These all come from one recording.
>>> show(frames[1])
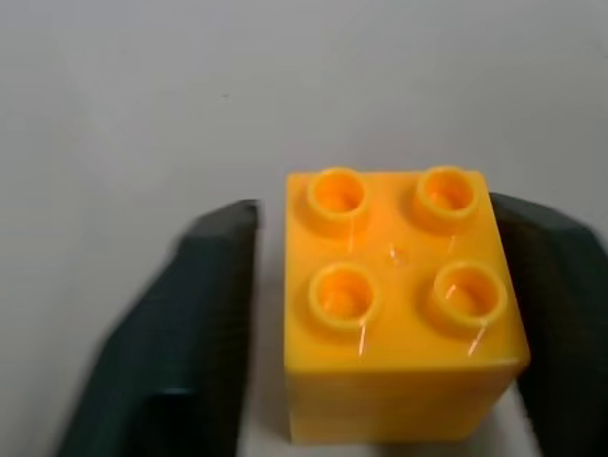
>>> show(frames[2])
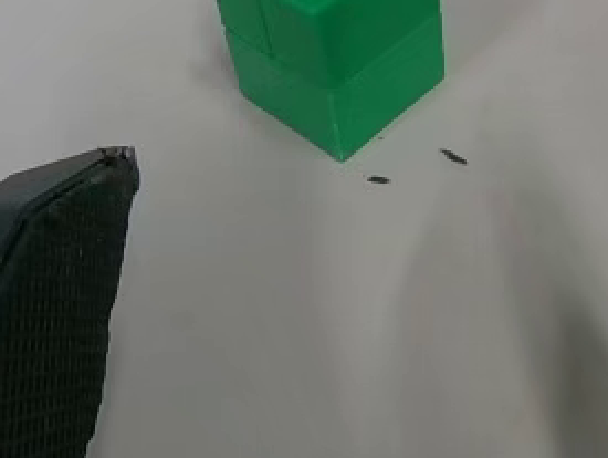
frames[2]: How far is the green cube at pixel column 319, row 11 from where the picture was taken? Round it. Depth: 13 cm.
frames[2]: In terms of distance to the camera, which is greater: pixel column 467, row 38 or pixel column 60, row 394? Pixel column 467, row 38 is further.
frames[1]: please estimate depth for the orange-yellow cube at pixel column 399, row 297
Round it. It's about 8 cm away.
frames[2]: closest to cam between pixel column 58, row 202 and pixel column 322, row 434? Pixel column 58, row 202 is closer.
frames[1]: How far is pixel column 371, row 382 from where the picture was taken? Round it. It's roughly 8 cm from the lens.
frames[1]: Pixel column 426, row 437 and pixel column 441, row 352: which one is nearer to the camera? Pixel column 441, row 352 is nearer.
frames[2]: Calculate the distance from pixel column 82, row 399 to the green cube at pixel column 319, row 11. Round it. About 7 cm.
